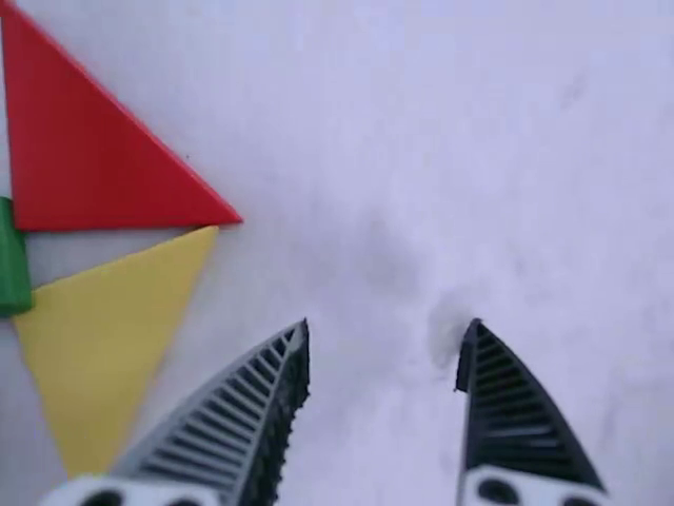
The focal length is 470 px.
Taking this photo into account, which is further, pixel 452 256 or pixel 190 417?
pixel 452 256

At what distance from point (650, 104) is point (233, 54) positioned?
0.404 feet

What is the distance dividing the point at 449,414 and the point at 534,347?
3.3 centimetres

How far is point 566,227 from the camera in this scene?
14.1cm

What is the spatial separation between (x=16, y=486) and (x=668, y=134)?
23.0 cm

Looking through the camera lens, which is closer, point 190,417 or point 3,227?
point 190,417

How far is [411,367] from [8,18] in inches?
6.20

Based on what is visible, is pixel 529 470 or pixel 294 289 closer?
pixel 529 470

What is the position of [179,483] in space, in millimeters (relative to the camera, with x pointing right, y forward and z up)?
(-26, 79, -38)

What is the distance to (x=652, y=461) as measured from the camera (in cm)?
14.2

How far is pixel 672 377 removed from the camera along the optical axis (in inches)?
5.54

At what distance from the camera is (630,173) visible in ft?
0.46

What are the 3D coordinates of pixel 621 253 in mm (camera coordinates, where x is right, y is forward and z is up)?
(83, 140, 0)

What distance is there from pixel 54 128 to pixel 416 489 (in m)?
0.15

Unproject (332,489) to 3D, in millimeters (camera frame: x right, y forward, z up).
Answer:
(-2, 147, -73)

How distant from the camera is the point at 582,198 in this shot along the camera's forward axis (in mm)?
140

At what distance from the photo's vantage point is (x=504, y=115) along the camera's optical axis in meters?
0.14

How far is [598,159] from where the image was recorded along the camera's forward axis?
13.9 centimetres

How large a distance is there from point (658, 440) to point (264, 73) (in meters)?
0.16

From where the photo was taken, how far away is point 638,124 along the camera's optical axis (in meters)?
0.14

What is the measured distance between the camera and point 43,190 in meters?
0.14
